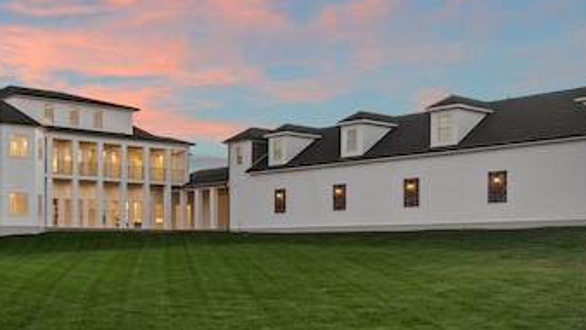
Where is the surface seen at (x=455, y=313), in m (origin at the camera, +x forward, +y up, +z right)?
(15.01, -2.89, 3.12)

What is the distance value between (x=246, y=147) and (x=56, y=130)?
1475 centimetres

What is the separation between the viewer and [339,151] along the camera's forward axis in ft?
165

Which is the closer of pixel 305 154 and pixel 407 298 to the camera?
pixel 407 298

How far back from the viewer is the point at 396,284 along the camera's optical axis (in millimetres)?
19433

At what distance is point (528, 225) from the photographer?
3934 centimetres

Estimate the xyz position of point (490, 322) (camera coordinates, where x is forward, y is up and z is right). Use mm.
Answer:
(14138, -2865, 3541)

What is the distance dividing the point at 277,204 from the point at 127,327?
130 ft

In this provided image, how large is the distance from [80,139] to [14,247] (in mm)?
19793

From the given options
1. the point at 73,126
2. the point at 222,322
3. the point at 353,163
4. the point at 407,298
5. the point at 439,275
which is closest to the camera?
the point at 222,322

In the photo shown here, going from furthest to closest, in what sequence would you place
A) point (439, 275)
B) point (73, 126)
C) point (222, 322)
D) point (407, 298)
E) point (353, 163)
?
point (73, 126)
point (353, 163)
point (439, 275)
point (407, 298)
point (222, 322)

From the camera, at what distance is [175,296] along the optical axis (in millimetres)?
17247

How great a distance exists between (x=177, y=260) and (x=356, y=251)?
24.5ft

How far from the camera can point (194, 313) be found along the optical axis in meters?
14.9

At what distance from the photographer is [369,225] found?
153 ft

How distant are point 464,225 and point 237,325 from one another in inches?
1184

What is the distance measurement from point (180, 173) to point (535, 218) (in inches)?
1315

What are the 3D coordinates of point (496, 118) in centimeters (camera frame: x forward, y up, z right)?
(4398, 261, 1134)

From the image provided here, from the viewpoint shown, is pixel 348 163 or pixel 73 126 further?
pixel 73 126

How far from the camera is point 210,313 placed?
15.0 meters

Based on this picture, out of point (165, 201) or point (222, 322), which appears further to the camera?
point (165, 201)

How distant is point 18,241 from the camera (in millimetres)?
42827

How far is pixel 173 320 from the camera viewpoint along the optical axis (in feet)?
46.5
